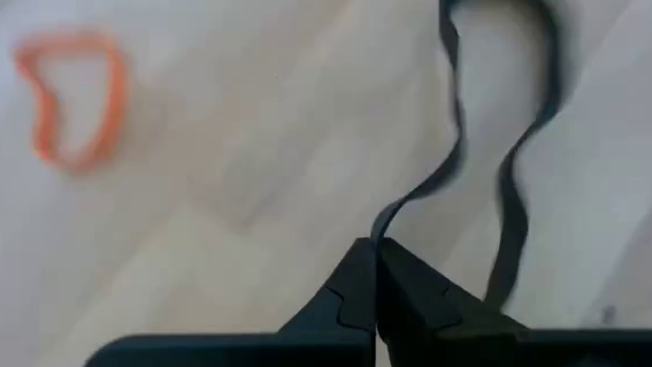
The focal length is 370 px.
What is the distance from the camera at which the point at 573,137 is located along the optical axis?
0.130 meters

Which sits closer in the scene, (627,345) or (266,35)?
(627,345)

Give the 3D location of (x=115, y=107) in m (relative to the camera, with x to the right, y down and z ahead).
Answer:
(-0.085, -0.031, 0.152)

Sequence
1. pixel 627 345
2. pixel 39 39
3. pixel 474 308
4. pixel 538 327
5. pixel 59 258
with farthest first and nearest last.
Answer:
pixel 39 39, pixel 59 258, pixel 538 327, pixel 474 308, pixel 627 345

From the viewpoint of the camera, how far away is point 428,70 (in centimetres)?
14.1

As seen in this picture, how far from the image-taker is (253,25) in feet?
0.505

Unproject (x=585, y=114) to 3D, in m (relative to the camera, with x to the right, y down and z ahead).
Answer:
(0.094, -0.025, 0.131)

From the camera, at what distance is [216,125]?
0.145 meters

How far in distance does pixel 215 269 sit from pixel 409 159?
0.080 meters

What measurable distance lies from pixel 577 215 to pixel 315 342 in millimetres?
124

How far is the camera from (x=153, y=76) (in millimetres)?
153

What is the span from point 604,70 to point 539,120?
32 mm

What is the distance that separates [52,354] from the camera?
13.1cm

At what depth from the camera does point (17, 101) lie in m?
0.157

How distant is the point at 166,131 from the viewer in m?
0.147

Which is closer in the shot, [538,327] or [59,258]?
[538,327]

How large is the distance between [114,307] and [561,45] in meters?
0.191
